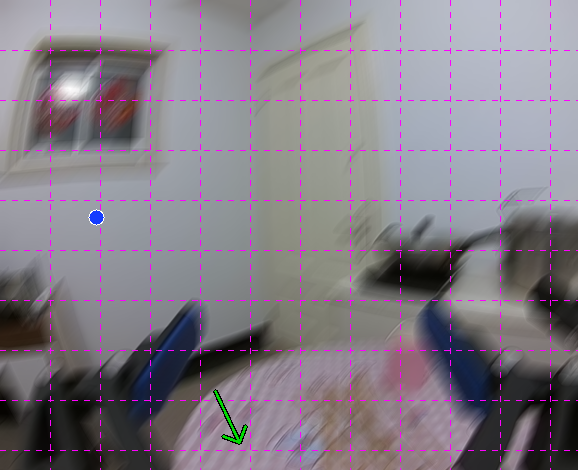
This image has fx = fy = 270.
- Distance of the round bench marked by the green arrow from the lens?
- 32.0 cm.
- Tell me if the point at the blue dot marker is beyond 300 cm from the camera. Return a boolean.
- False
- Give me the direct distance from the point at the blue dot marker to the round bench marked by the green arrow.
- 139.0 cm.
